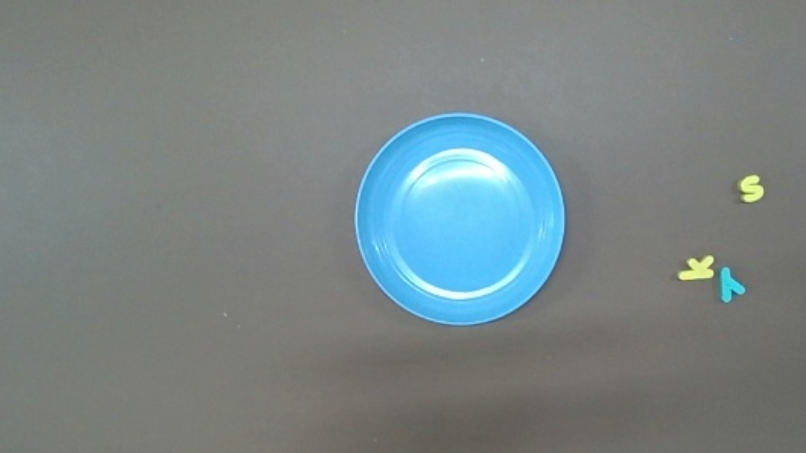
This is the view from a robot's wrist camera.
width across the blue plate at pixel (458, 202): 196 millimeters
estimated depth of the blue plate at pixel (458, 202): 571 millimeters
